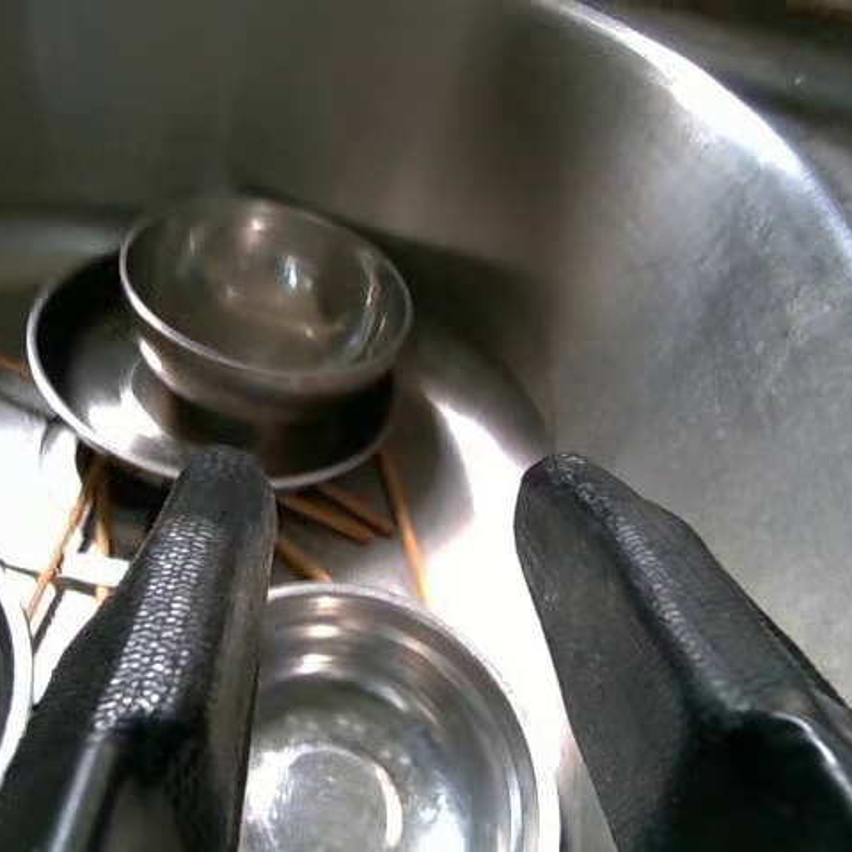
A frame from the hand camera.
1. Any idea how wide the small steel bowl near (x=270, y=315) is?
a: 0.305 m
b: 0.656 m
c: 0.142 m
d: 1.411 m
c
